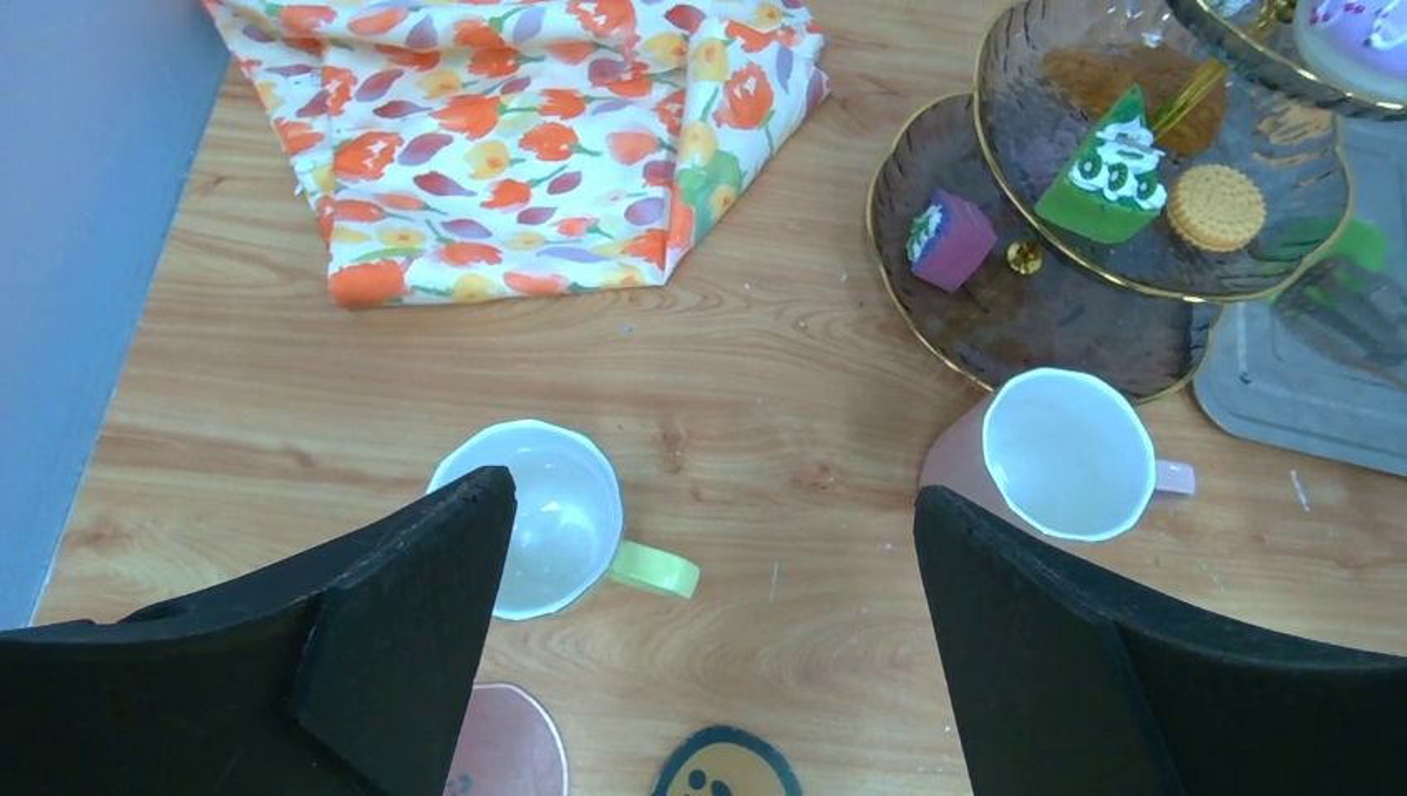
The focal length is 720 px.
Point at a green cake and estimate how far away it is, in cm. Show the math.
Location: (1105, 194)
Opposite edges: (1080, 144), (1161, 207)
Size in pixels = sqrt((1161 - 1080)^2 + (207 - 144)^2) = 103 px
Physical size: about 4.7 cm
Distance from the camera = focal length * physical size / size in pixels = 720 * 4.7 / 103 = 32.9 cm
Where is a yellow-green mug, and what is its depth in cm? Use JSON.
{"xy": [569, 548], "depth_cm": 39.6}
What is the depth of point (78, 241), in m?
0.401
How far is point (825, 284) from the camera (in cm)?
46.8
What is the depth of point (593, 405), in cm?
43.0
